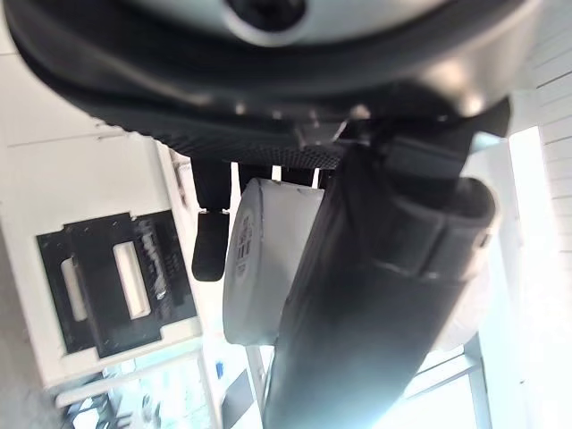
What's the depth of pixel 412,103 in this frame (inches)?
Roughly 2 in.
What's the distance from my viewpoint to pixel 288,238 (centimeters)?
Roughly 10 cm from the viewpoint.
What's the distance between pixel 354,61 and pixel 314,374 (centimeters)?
Close to 7 cm.
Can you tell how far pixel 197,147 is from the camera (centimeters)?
I'd say 8 cm.
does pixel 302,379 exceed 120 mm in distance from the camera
no
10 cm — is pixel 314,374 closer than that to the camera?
yes
